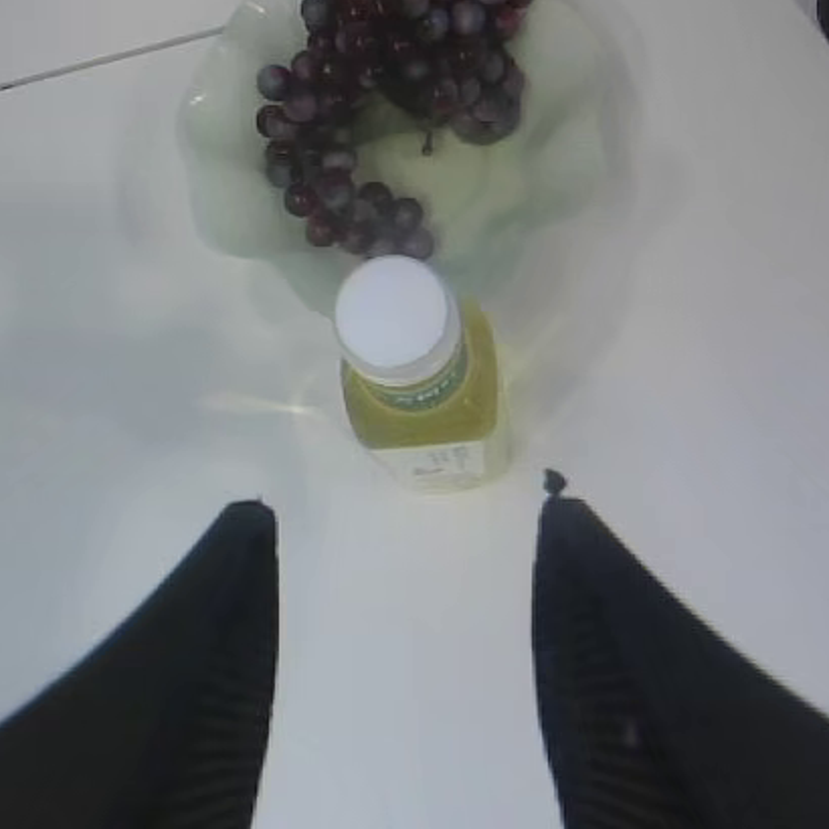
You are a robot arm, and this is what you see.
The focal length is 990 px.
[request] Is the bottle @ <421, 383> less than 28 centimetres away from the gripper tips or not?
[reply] Yes.
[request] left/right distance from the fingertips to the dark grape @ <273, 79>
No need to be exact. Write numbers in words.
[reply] Six centimetres to the left.
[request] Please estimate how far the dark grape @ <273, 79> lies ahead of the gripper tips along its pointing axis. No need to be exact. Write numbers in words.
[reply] Forty-three centimetres.
